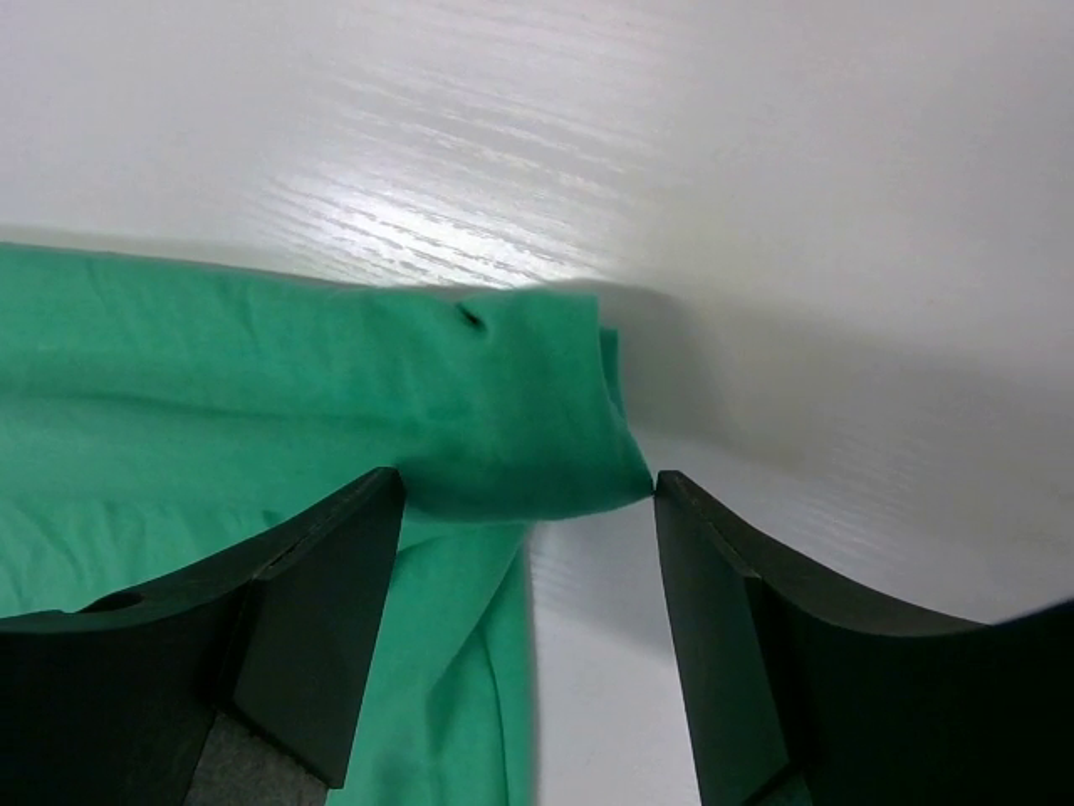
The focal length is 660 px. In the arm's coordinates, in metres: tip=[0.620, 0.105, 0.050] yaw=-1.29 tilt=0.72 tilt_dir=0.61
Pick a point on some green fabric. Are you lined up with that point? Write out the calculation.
Green fabric: at (185, 403)
Where the gripper would land if lowered straight down: (533, 475)
Offset right in the picture ≈ -0.108 m
Offset up in the picture ≈ 0.009 m
Picture right, in the arm's axes = (cos(yaw), sin(yaw)) = (cos(-1.29), sin(-1.29)) = (0.277, -0.961)
Picture up, in the arm's axes = (-sin(yaw), cos(yaw)) = (0.961, 0.277)
Move = offset right * picture right + offset up * picture up = -0.108 * (0.277, -0.961) + 0.009 * (0.961, 0.277) = (-0.021, 0.106) m
New position = tip + move = (0.620, 0.105) + (-0.021, 0.106) = (0.599, 0.211) m
Length of the move = sqrt((-0.021)^2 + 0.106^2) = 0.108 m
Lined up (within 0.02 m)? 0.108 >= 0.02, so no
